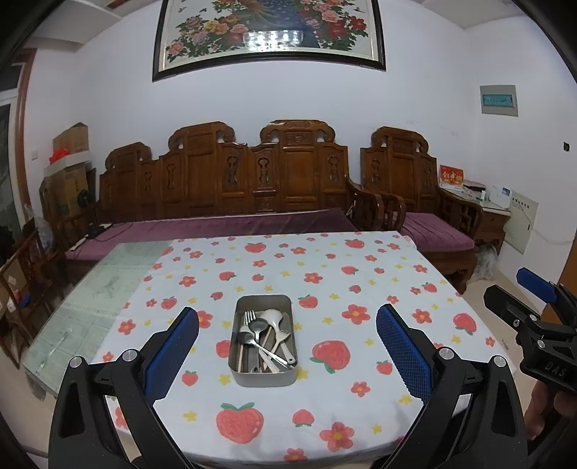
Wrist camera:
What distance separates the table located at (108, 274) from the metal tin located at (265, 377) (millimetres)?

738 millimetres

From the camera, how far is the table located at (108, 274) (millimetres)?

645 millimetres

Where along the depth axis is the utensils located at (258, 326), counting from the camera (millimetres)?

452 millimetres

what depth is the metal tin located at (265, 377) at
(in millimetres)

324 millimetres

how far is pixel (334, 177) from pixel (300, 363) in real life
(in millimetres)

1332 millimetres

